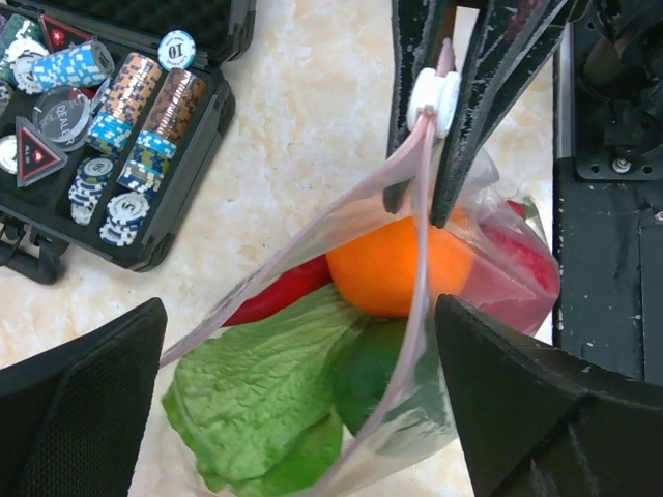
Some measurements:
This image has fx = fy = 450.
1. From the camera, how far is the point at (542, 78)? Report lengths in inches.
17.1
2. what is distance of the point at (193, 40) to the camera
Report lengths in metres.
0.420
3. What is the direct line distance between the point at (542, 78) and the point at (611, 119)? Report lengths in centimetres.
7.2
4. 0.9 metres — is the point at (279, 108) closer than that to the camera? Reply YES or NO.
YES
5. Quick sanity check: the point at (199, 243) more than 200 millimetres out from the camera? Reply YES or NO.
YES
